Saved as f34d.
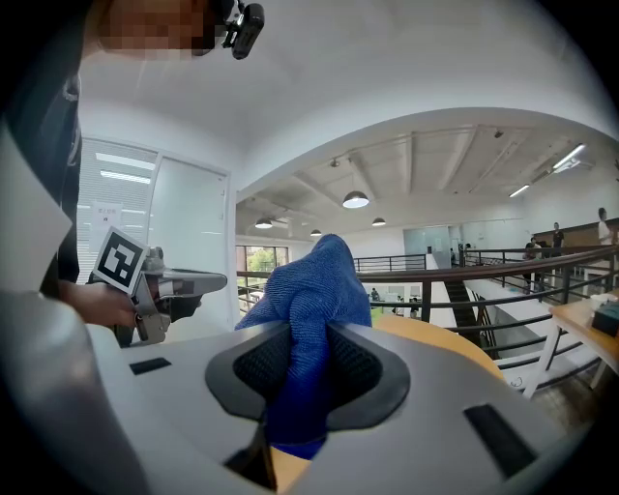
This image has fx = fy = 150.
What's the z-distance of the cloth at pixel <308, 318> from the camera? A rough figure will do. Roughly 0.1 m
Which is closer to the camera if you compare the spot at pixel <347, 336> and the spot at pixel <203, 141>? The spot at pixel <347, 336>
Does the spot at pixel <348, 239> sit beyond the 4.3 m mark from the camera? Yes
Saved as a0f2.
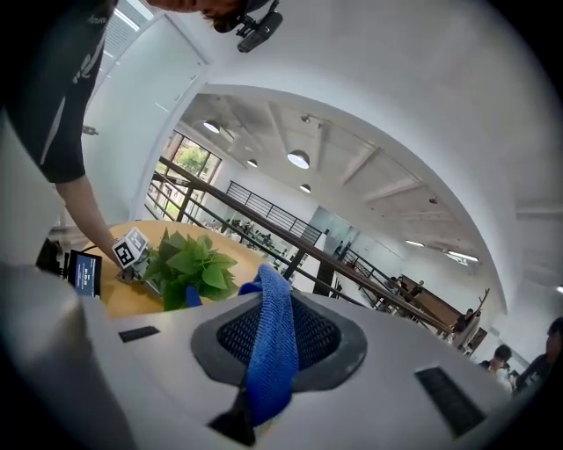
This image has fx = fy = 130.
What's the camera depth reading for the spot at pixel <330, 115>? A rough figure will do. Roughly 1.0 m
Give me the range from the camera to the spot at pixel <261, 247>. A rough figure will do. Roughly 1.2 m
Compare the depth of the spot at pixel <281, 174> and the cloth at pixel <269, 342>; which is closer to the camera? The cloth at pixel <269, 342>
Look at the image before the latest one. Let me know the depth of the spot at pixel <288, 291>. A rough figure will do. Roughly 0.1 m
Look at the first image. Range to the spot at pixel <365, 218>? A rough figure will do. Roughly 5.5 m
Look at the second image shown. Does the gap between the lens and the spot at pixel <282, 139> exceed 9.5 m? No
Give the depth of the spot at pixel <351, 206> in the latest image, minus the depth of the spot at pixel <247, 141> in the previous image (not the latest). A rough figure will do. 3.4 m
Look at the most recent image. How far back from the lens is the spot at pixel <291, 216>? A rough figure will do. Roughly 6.1 m
